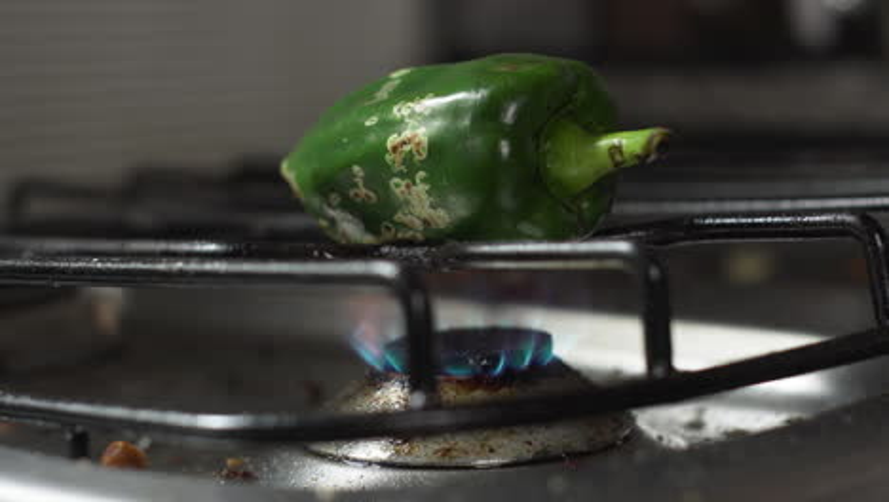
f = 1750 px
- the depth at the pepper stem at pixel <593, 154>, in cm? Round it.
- 58 centimetres
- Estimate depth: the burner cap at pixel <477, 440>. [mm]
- 557 millimetres
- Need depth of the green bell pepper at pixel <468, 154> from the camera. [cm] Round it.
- 59 centimetres
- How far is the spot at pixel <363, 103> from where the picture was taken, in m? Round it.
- 0.63 metres
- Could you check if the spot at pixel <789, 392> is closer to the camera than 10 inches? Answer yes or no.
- No
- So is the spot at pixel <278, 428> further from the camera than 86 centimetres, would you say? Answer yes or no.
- No
